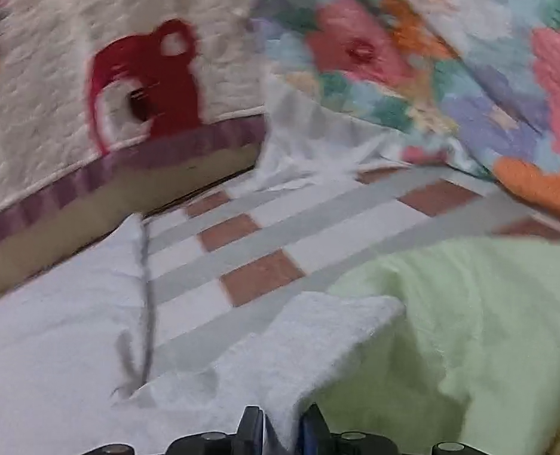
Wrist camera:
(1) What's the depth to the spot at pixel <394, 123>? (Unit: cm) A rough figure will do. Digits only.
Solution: 60
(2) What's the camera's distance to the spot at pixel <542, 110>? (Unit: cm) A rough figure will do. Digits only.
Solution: 39
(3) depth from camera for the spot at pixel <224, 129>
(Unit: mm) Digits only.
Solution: 701
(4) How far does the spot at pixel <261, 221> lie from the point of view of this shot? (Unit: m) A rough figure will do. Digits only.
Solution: 0.53
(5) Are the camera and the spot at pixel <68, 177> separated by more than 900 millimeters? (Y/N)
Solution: N.
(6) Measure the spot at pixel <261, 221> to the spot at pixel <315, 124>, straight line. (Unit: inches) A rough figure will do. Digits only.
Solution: 8
